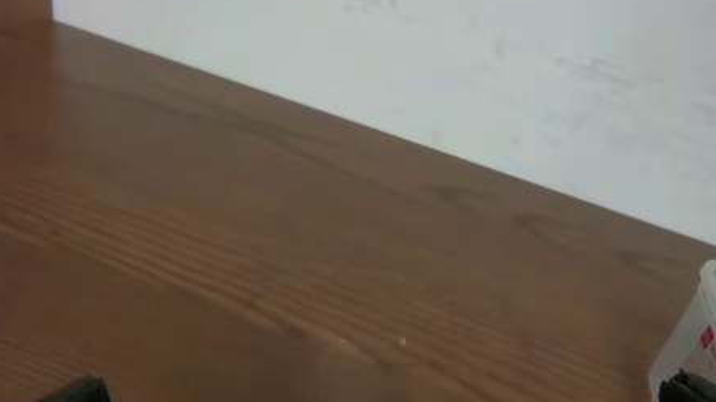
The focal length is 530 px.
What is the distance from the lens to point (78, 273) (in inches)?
13.23

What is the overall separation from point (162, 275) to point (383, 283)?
5.96 inches

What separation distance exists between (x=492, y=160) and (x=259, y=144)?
268 millimetres

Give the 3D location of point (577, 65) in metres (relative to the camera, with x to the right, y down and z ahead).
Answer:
(0.232, -0.143, 0.537)

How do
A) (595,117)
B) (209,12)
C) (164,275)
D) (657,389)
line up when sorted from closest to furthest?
(657,389)
(164,275)
(595,117)
(209,12)

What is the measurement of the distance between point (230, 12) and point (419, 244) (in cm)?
37.3

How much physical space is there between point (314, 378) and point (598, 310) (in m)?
0.255

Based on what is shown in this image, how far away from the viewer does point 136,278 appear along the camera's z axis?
342 millimetres

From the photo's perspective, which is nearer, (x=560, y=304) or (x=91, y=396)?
(x=91, y=396)

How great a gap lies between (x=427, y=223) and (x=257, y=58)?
312mm

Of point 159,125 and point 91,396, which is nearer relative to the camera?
point 91,396

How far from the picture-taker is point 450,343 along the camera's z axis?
351 mm

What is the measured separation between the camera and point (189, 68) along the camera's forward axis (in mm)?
668

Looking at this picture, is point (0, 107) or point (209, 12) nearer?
point (0, 107)

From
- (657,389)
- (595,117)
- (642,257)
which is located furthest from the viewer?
(595,117)

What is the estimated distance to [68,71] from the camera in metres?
0.583

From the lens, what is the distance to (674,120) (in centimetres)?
53.3

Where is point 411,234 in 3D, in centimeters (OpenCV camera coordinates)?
(4.7, 3.0, 45.7)

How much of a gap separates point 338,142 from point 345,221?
0.156m

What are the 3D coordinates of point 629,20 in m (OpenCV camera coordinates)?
(0.272, -0.181, 0.504)

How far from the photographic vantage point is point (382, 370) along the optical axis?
318mm

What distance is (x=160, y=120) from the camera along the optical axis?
53.3cm

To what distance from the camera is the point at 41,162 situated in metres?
0.429
